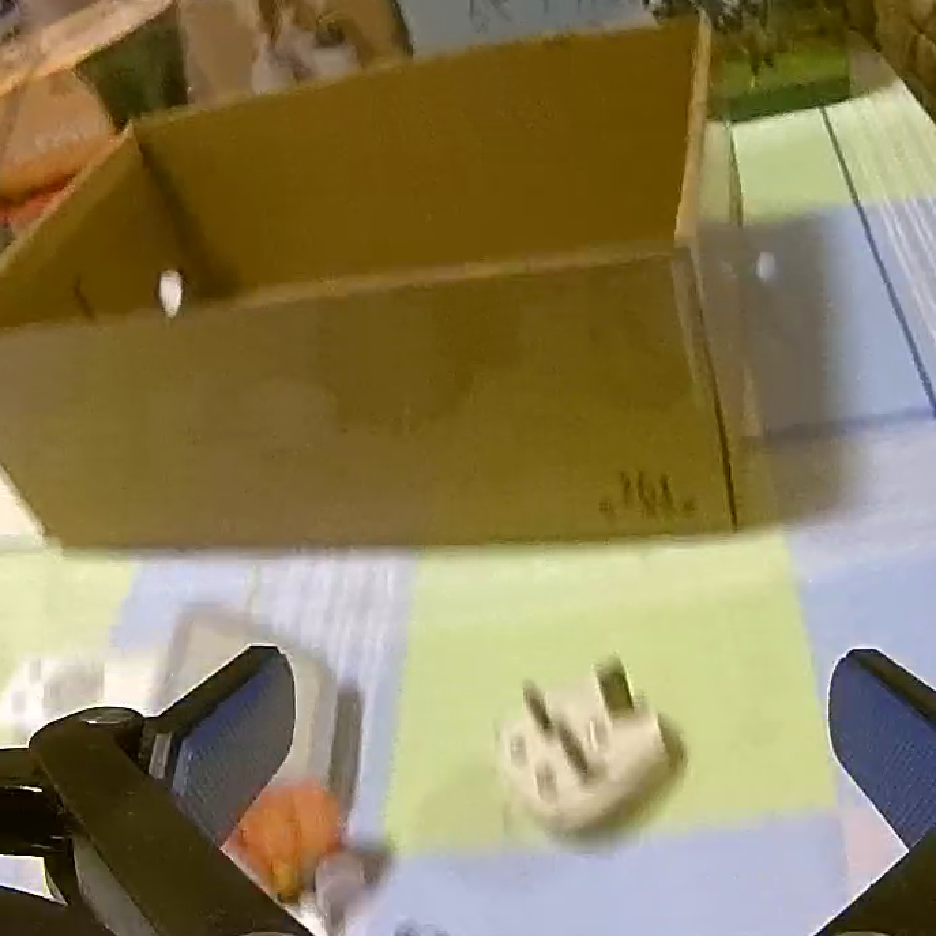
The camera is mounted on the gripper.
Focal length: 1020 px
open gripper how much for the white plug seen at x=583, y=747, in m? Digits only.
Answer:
0.051
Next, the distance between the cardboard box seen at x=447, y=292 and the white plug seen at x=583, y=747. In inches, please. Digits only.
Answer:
5.9
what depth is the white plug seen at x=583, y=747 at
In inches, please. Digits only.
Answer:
11.8
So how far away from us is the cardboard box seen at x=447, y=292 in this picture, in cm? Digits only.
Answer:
32.4
